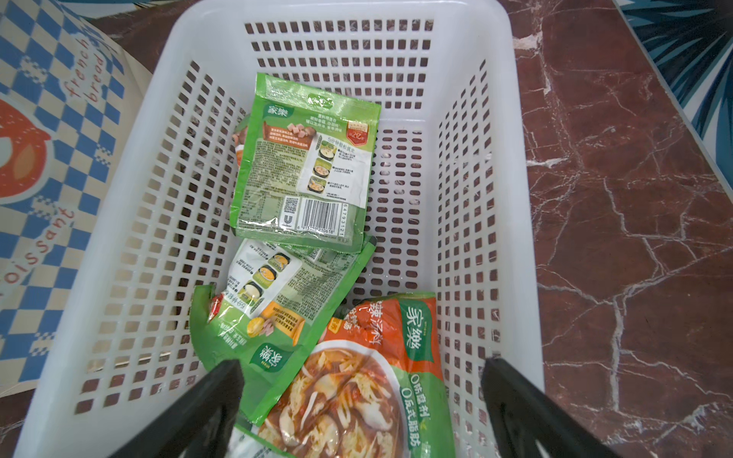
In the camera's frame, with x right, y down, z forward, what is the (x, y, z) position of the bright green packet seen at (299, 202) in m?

(-0.058, -0.020, 0.245)

